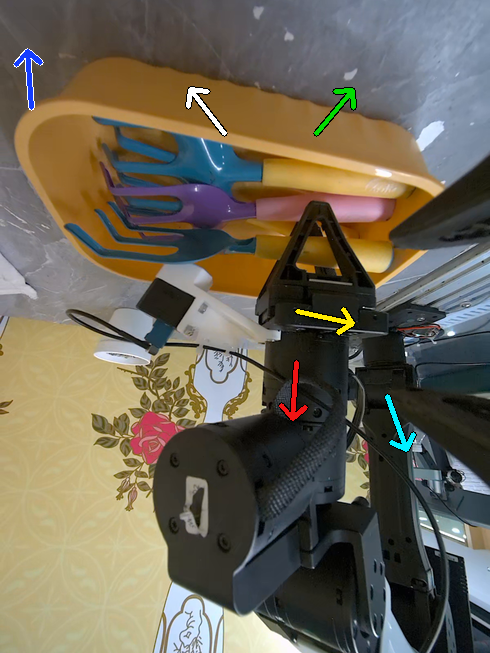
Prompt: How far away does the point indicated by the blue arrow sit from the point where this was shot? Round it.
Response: From the lens, the point indicated by the blue arrow is about 6 inches away.

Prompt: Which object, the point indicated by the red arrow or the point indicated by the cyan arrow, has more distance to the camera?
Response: Checking the point indicated by the red arrow against the point indicated by the cyan arrow, the farther from the camera turns out to be the point indicated by the cyan arrow.

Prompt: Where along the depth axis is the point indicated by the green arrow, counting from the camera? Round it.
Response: The point indicated by the green arrow appears at a camera distance of 7 inches.

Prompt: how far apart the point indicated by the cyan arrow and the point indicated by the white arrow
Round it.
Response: A straight line from the point indicated by the cyan arrow to the point indicated by the white arrow would be 17 inches long.

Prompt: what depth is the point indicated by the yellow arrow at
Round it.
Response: Seen from the camera, the point indicated by the yellow arrow lies at a depth of 7 inches.

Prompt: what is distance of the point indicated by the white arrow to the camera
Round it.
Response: The camera is separated from the point indicated by the white arrow by 6 inches.

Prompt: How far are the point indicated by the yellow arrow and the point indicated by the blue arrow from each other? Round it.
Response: The straight-line distance between the point indicated by the yellow arrow and the point indicated by the blue arrow is 10 inches.

